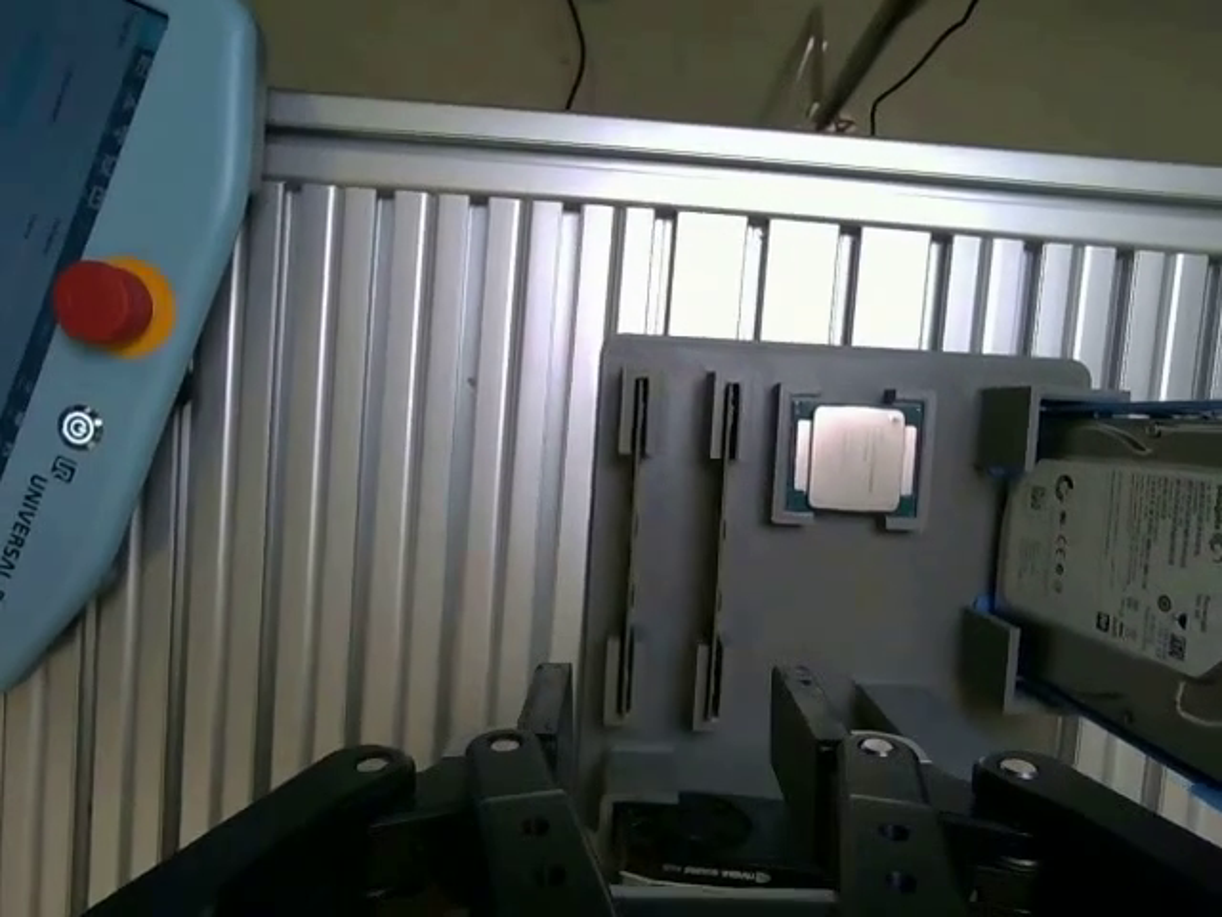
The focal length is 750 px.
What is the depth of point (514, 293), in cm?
32.5
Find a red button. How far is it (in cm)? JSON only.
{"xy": [104, 304], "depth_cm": 26.2}
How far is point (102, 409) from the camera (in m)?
0.283
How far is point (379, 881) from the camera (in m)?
0.095
